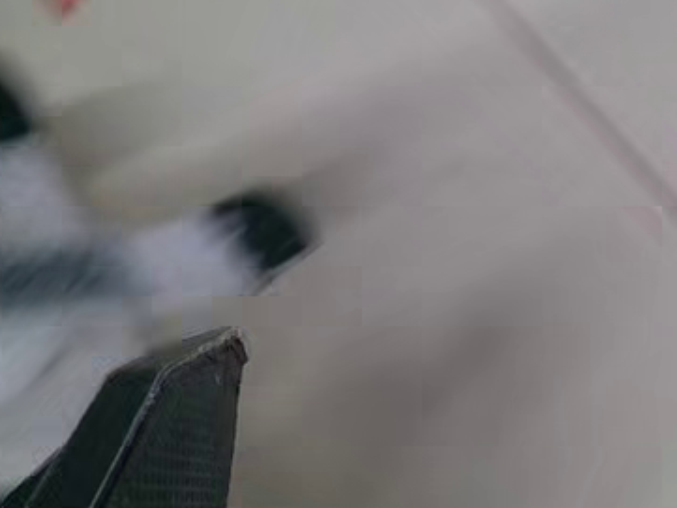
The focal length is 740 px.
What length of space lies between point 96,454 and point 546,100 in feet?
0.710

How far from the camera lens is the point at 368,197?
215 mm

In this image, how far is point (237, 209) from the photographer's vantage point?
0.513 ft

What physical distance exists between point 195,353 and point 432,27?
19.1cm

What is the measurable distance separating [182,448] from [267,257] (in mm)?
77

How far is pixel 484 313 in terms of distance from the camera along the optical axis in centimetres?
20.5

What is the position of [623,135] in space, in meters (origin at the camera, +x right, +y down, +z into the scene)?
(0.100, -0.042, 0.251)

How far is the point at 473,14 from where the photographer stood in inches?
10.23

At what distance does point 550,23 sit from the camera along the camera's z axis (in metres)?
0.267

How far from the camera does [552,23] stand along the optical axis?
0.267 meters

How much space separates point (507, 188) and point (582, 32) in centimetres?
8.3

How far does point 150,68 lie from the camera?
21.8 centimetres

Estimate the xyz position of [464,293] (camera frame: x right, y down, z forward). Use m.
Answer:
(0.036, 0.012, 0.207)

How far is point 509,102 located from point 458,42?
0.090 feet

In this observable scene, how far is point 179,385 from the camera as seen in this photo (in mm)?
81

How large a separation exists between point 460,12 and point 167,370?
21.1 centimetres

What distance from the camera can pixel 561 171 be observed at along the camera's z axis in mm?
238

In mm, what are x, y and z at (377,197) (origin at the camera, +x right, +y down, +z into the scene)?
(12, -16, 215)
